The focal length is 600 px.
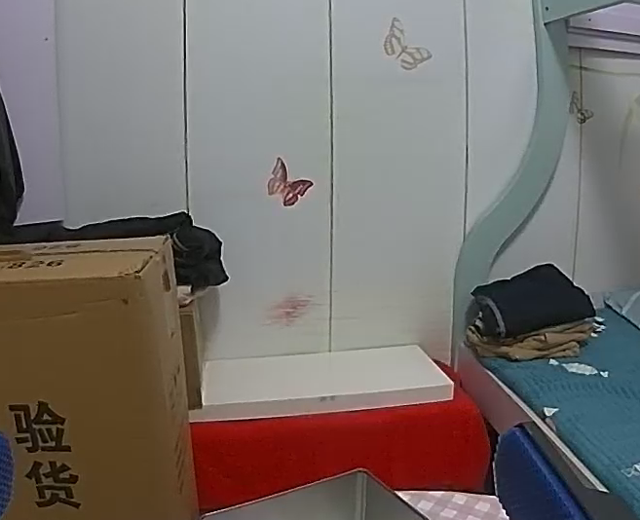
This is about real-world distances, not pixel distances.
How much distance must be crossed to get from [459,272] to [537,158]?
0.419 metres

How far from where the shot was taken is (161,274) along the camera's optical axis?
1.079 m

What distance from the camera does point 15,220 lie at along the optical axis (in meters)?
1.466

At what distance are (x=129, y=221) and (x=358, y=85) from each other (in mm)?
729

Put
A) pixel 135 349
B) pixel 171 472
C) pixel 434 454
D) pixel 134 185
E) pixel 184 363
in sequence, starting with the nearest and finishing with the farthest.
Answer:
pixel 135 349 → pixel 171 472 → pixel 184 363 → pixel 434 454 → pixel 134 185

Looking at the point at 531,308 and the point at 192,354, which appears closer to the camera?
the point at 192,354

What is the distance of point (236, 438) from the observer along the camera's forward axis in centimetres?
138.1

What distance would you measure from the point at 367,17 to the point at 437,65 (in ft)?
0.800

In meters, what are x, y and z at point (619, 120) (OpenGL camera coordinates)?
(0.980, 0.448, -1.756)

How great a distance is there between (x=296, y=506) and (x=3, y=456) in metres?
0.382

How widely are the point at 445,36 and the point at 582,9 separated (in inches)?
16.19

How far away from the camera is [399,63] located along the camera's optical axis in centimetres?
163.7

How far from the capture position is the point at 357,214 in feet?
5.609

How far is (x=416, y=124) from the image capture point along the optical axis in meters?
1.679

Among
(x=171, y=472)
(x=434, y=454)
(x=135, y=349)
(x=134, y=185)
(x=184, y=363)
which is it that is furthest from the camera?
(x=134, y=185)

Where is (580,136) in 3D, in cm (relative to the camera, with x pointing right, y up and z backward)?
(82.3, 38.2, -174.8)

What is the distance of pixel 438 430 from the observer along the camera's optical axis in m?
1.473

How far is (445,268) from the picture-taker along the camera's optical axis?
1780 millimetres

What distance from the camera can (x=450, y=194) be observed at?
173.4cm

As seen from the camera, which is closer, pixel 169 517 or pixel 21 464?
pixel 21 464

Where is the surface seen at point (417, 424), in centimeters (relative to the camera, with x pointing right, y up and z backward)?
(24.8, -40.7, -145.8)

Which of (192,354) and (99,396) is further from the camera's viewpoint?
(192,354)

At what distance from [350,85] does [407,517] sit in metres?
1.386
